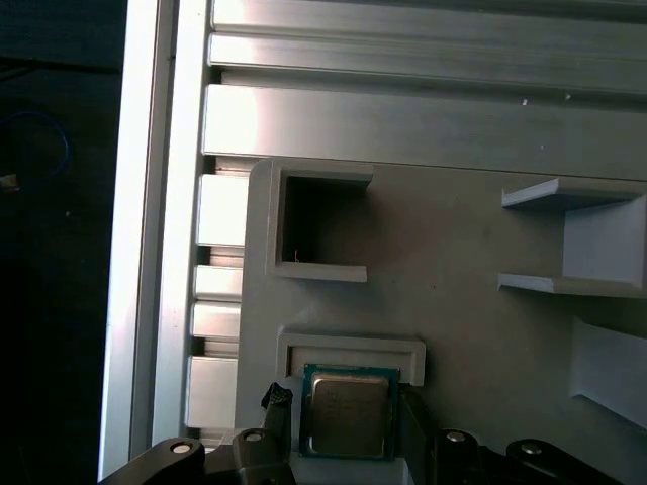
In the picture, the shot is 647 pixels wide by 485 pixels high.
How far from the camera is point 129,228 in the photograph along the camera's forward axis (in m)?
0.174

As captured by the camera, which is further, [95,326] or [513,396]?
[95,326]

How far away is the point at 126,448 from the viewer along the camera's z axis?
17.3cm

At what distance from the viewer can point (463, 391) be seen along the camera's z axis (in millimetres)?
168

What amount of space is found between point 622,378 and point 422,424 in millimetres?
82

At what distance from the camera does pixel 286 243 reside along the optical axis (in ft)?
0.457

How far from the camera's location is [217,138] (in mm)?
174

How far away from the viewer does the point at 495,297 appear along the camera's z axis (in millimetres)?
169

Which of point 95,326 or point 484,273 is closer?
point 484,273

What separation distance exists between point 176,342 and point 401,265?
10.3 centimetres

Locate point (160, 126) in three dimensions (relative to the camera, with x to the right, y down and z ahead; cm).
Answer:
(-7.3, -5.4, 17.7)

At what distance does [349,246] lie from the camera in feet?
0.551

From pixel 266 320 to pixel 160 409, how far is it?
0.063m

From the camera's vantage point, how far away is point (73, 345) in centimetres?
103.5

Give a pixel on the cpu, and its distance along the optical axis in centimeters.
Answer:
(347, 412), 14.7 centimeters

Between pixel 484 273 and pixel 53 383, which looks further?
pixel 53 383

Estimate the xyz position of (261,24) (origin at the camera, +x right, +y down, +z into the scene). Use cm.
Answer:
(-2.8, -9.8, 17.5)
